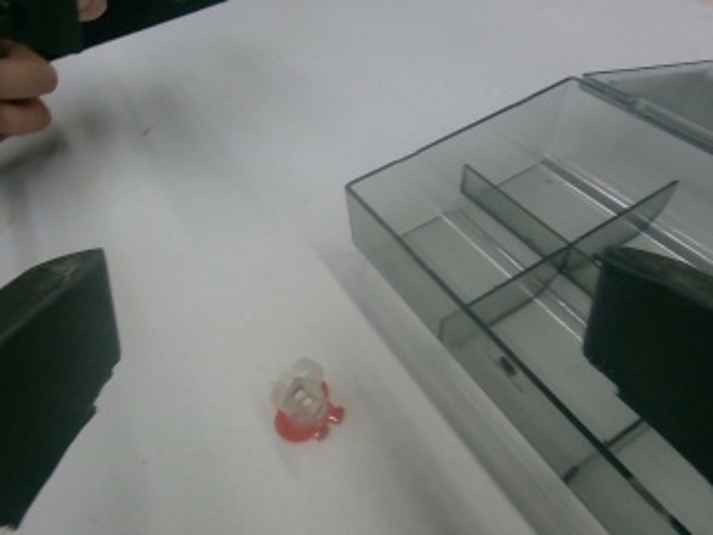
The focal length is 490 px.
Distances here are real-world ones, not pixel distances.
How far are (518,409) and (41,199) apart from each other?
0.275 meters

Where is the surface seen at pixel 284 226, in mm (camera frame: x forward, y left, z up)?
(241, 37, 21)

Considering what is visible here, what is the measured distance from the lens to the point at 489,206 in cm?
22.2

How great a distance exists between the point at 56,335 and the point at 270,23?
1.247 feet

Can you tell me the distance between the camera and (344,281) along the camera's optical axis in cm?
21.7

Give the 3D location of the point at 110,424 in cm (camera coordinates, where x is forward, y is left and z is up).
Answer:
(18.1, 9.6, -6.1)

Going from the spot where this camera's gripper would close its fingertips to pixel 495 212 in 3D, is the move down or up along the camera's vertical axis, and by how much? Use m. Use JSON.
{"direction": "up", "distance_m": 0.031}

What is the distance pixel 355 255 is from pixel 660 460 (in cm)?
13.4

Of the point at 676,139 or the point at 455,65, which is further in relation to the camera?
the point at 455,65

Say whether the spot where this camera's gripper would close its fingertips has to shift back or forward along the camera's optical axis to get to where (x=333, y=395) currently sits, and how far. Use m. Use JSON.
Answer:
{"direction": "forward", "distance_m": 0.071}

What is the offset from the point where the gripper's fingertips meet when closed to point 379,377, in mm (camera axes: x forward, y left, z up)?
(74, -9, -36)

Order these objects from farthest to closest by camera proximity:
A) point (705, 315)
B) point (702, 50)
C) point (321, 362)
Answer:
point (702, 50)
point (321, 362)
point (705, 315)

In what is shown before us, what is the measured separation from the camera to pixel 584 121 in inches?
9.09

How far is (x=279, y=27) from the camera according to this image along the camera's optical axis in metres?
0.378

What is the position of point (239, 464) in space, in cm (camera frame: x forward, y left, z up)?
(16.9, 4.2, -7.0)

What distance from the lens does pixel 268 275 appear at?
0.223 meters

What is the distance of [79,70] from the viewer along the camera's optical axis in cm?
36.4

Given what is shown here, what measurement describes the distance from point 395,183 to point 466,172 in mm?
39

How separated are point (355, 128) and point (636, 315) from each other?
232mm

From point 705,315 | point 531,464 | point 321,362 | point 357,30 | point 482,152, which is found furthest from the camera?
point 357,30

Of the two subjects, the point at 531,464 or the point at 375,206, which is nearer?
the point at 531,464

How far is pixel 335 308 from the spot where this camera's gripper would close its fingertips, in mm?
97

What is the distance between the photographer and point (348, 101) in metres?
0.306

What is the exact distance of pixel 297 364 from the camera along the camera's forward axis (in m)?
0.176

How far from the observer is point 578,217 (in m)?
0.231

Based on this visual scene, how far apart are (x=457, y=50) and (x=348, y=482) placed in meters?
0.288
